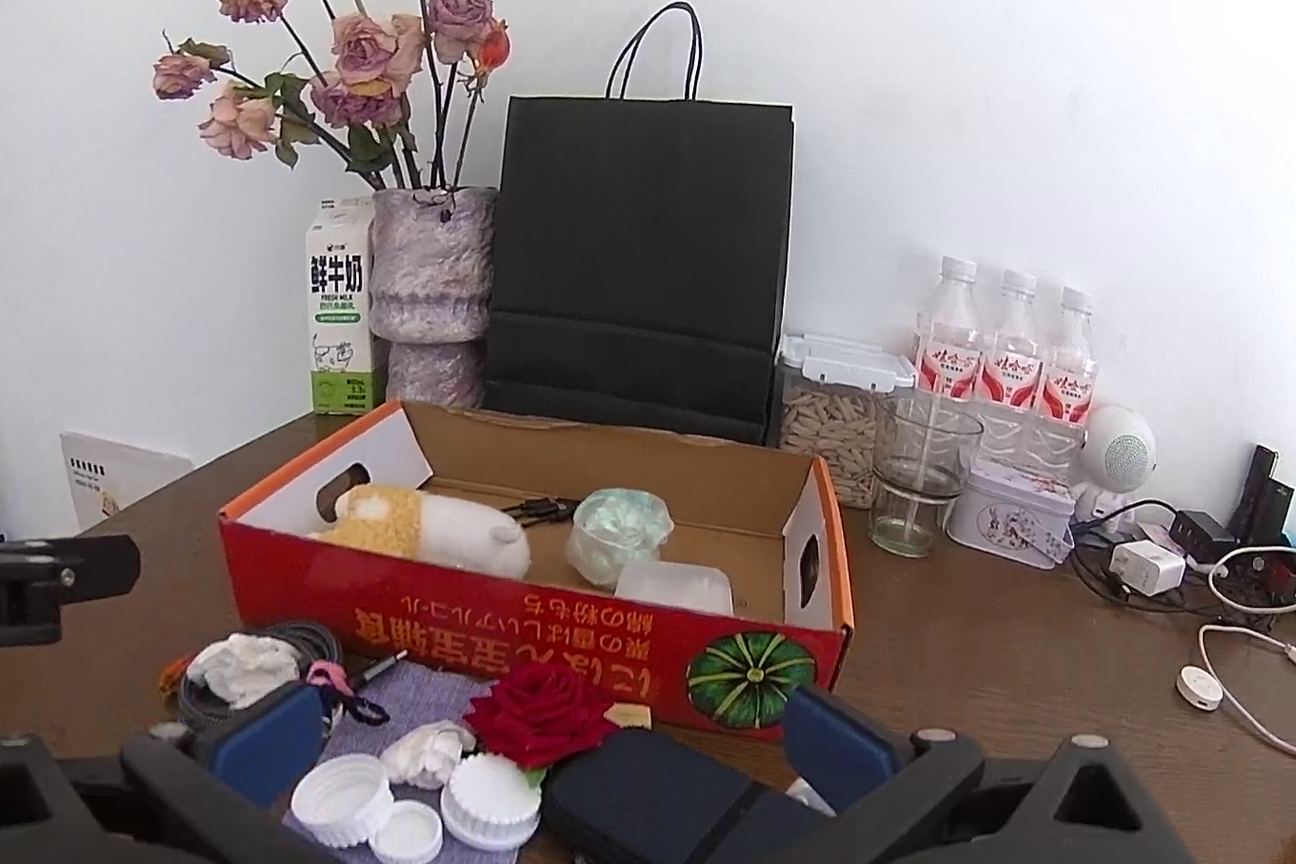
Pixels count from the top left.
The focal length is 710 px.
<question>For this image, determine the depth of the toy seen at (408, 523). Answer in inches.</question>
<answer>16.1 inches.</answer>
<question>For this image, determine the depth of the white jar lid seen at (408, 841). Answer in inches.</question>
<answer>9.9 inches.</answer>
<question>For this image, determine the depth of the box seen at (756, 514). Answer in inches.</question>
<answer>20.2 inches.</answer>
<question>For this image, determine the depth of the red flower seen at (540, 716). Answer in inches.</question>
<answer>11.0 inches.</answer>
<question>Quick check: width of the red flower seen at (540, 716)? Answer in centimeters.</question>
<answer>About 5.0 centimeters, judging by the image.</answer>
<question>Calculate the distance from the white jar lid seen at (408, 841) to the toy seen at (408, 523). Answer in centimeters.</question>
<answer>They're about 20.2 centimeters apart.</answer>
